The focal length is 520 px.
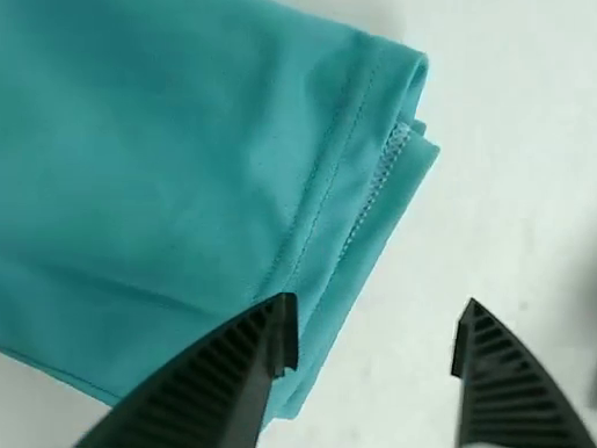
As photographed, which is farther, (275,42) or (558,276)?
(558,276)

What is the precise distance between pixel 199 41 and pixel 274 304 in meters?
0.099

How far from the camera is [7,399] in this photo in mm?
227

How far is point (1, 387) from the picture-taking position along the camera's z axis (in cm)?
22.6

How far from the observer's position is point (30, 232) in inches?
7.69

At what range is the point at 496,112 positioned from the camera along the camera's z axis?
19.3 cm

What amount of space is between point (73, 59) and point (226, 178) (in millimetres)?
65

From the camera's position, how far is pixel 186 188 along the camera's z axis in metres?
0.189

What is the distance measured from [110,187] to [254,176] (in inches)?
2.07

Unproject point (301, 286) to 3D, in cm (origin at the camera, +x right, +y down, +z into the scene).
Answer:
(0.1, 2.3, 18.9)

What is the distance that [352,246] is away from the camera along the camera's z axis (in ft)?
0.621

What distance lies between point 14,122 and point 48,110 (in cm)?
1.3

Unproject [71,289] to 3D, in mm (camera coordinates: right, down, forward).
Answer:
(-85, 25, 201)

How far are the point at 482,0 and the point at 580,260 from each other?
0.106 m

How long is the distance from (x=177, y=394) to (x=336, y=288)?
105mm

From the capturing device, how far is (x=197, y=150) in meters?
0.186

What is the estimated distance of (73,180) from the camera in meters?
0.191

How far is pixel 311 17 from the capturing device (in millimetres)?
173

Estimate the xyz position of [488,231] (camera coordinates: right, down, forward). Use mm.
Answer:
(75, 3, 202)
